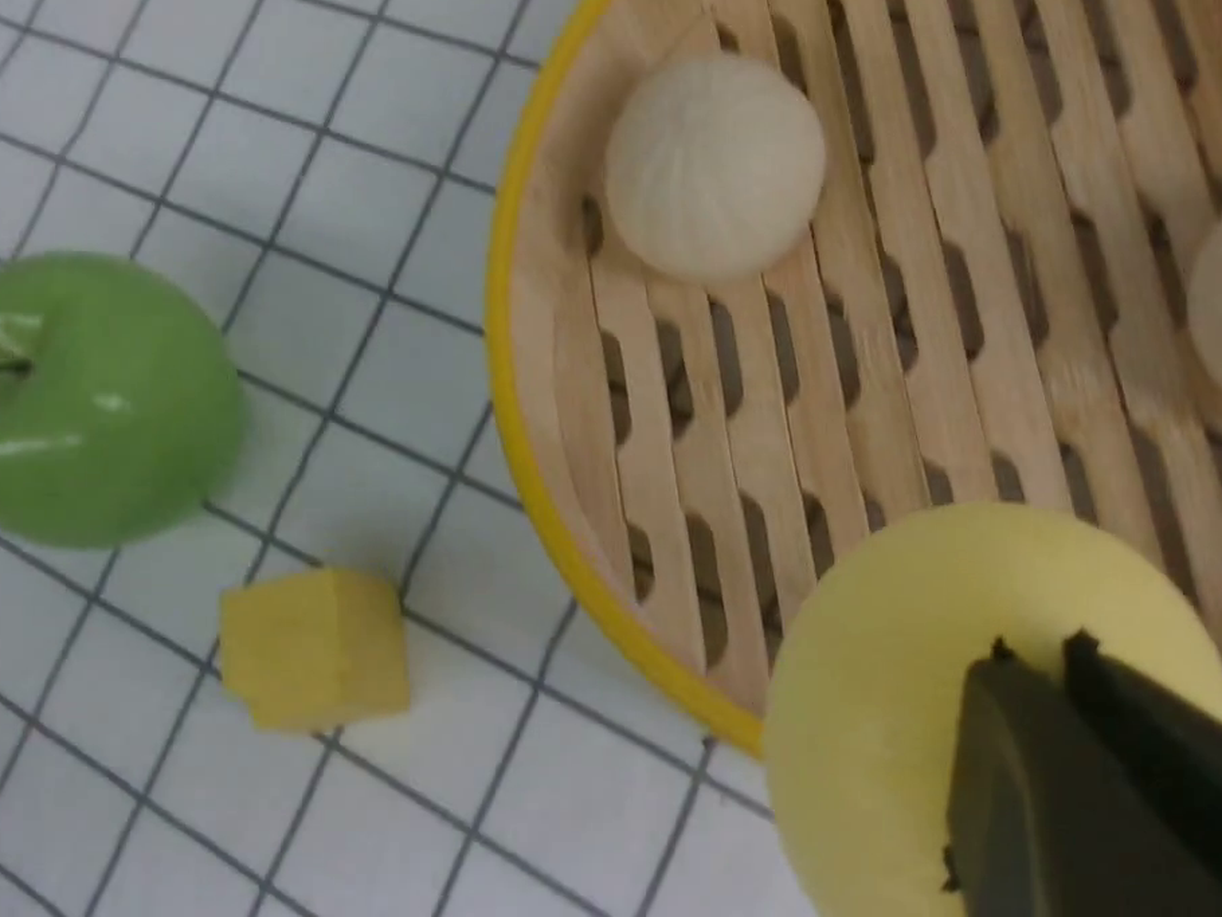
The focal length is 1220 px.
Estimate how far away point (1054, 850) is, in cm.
8.3
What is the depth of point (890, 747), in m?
0.116
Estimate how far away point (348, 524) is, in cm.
36.1
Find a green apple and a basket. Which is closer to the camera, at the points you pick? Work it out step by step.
Green apple: pixel (82, 384), depth ≈ 32.5 cm
Basket: pixel (1066, 93), depth ≈ 28.3 cm
Compare the depths: 28.3 < 32.5
Answer: basket
